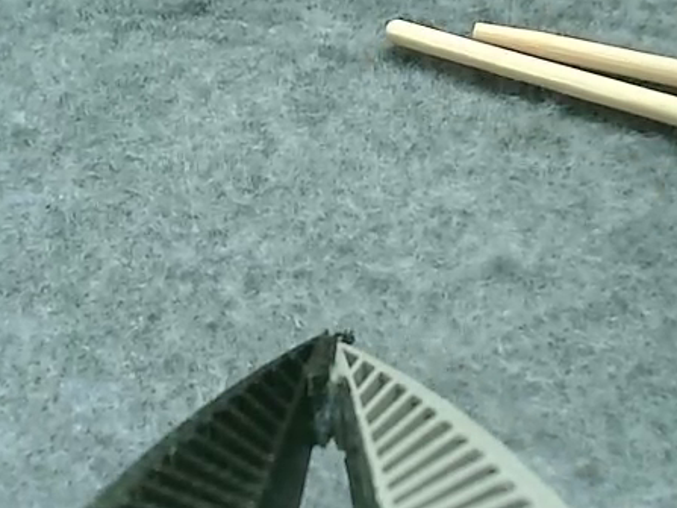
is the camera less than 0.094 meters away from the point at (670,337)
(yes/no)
no
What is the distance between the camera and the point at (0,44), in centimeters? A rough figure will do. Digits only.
20
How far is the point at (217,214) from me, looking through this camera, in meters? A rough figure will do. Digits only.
0.17
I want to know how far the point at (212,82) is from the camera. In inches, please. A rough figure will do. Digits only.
7
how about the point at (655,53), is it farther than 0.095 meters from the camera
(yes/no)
yes
